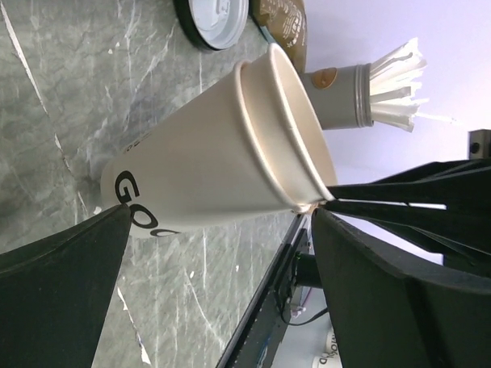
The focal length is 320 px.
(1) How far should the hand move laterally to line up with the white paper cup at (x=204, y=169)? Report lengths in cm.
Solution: left: 0.7
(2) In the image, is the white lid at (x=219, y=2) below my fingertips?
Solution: no
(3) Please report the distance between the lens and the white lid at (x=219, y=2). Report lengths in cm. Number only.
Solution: 33.6
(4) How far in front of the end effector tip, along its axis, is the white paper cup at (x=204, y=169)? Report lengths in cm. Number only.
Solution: 1.7
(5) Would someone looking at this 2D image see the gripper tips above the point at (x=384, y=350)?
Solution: yes
